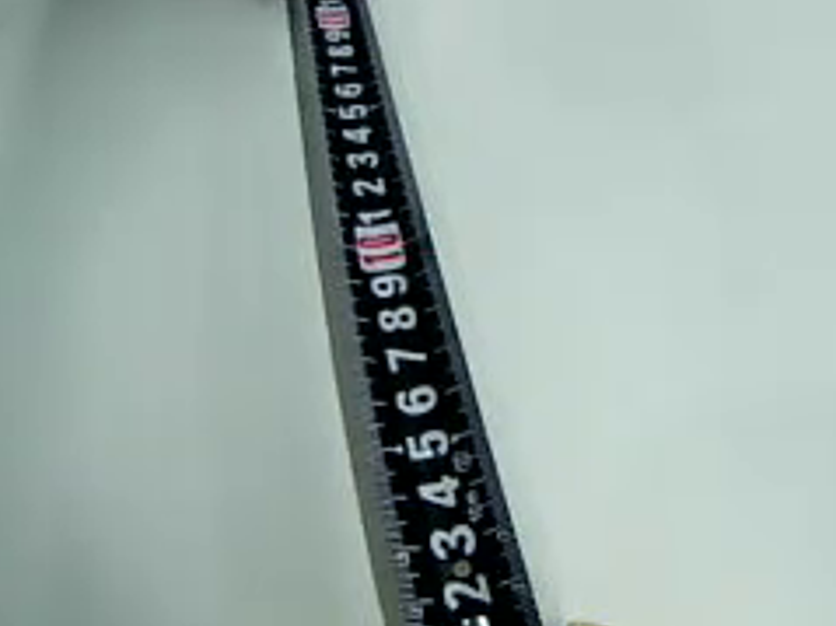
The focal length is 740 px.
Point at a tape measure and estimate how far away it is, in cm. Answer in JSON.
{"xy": [435, 515], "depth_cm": 12.9}
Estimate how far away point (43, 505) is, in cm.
14.2
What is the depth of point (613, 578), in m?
0.14
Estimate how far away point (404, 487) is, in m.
0.13
